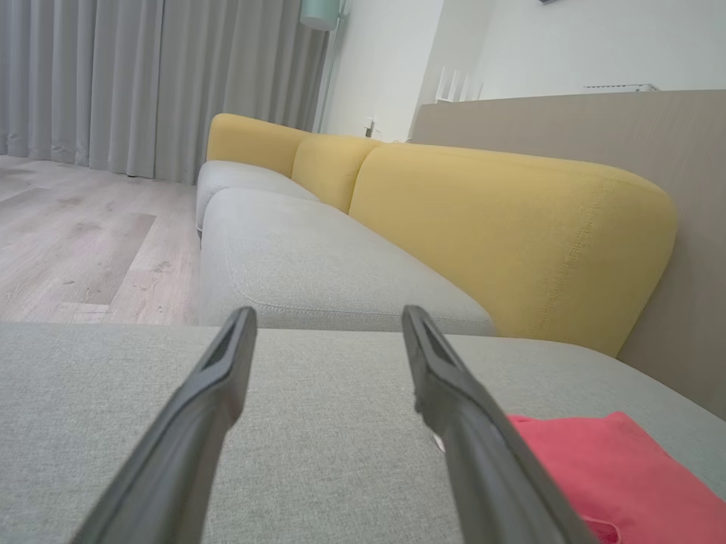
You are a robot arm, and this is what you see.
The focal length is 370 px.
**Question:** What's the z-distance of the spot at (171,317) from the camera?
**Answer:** 105.4 cm

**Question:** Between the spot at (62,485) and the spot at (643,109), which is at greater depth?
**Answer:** the spot at (643,109)

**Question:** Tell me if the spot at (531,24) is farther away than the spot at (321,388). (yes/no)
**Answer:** yes

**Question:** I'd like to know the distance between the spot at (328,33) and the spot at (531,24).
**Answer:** 230.9 cm

